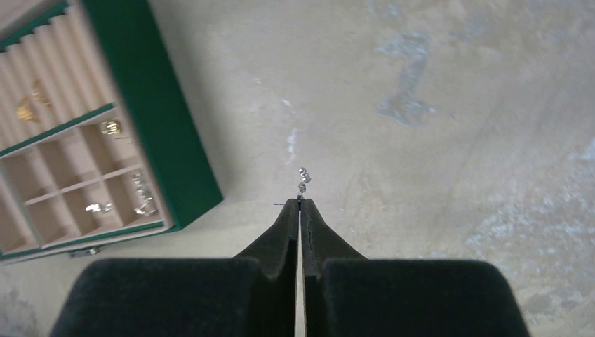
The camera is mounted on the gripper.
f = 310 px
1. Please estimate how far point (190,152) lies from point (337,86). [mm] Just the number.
124
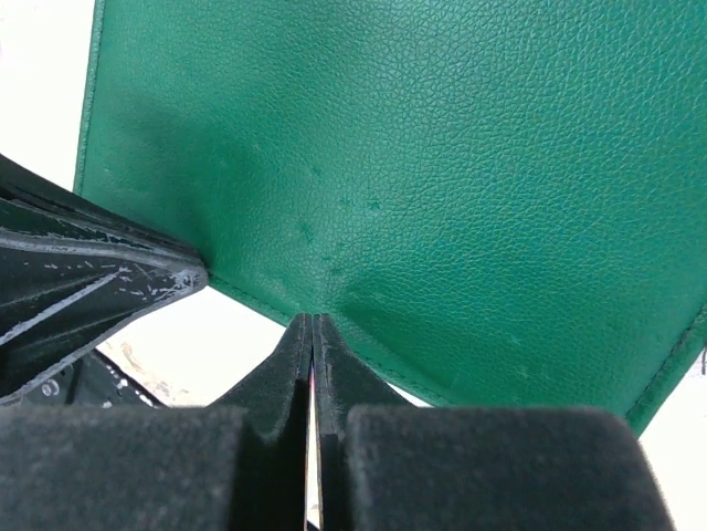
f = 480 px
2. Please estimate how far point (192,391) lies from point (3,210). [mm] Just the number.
237
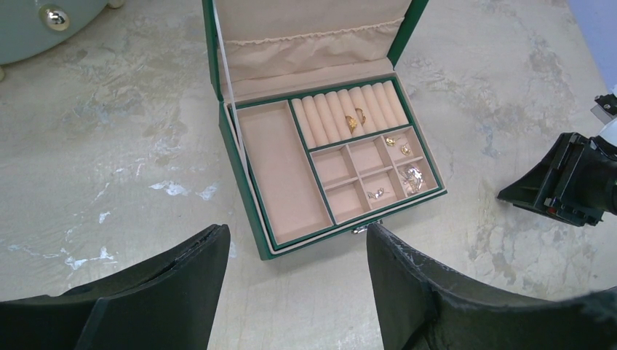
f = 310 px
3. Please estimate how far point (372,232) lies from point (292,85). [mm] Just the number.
256
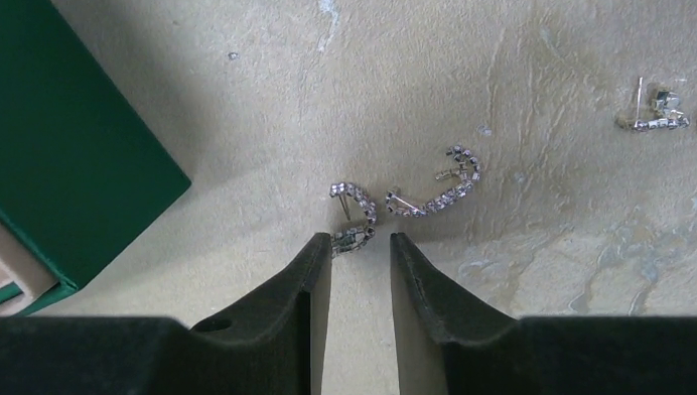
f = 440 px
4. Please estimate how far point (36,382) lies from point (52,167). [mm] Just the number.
101
